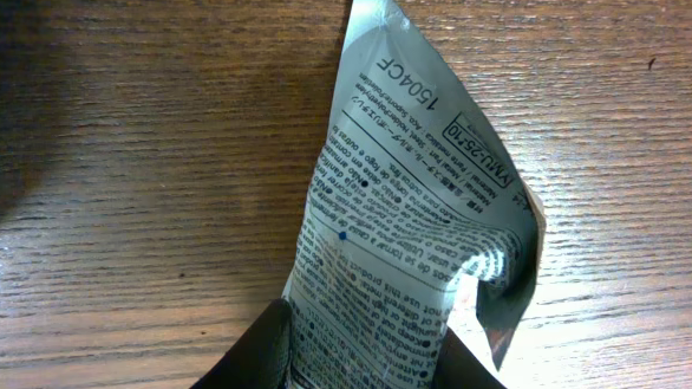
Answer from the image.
The estimated depth of the packet from the camera is 3 inches.
